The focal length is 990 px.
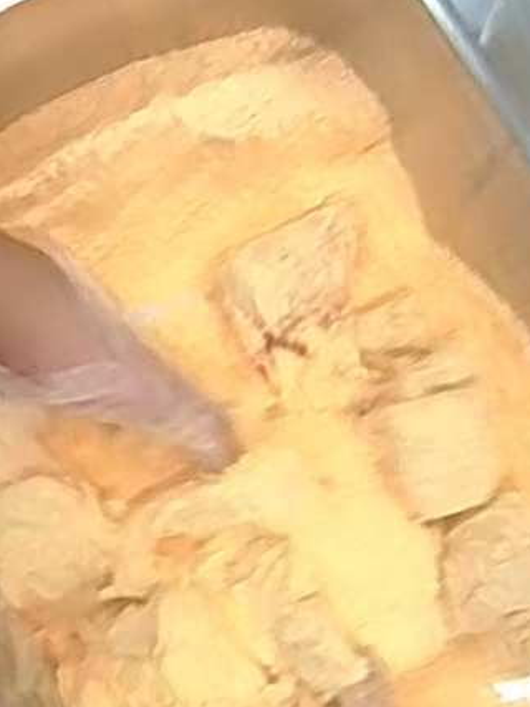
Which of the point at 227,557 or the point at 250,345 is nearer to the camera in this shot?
the point at 227,557

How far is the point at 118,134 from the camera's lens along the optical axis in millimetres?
514

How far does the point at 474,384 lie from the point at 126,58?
25.3cm

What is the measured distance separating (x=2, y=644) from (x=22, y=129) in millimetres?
267

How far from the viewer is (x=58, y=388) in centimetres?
41.3

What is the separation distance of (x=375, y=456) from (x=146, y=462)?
0.378 feet

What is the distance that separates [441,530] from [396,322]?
10.9cm

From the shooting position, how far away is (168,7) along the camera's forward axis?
0.512m

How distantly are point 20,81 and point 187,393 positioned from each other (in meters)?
0.200

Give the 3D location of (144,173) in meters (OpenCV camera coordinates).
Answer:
(-0.066, -0.099, 0.529)

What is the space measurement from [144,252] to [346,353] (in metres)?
0.131

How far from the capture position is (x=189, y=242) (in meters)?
0.559

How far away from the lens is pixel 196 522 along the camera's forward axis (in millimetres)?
462

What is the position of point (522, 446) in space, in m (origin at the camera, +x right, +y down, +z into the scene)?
(0.136, 0.049, 0.536)

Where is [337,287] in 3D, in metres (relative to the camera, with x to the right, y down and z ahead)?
(0.039, -0.037, 0.541)

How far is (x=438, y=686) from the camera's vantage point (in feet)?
1.749

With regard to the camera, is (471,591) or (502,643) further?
(502,643)

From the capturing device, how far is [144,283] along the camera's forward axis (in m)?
0.568

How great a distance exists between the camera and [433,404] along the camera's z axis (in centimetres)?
47.4

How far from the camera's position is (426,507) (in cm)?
48.6

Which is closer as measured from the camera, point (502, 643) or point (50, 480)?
point (50, 480)
